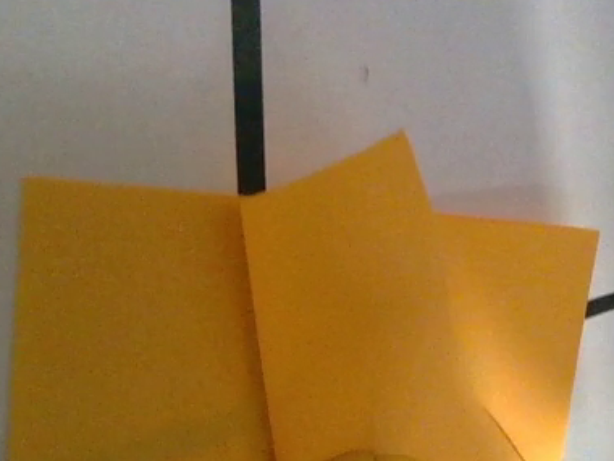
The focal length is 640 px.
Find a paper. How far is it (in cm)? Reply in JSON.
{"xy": [139, 405], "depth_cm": 7.2}
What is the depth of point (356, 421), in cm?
9.0
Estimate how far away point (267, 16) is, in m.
0.077
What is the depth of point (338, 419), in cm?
8.8
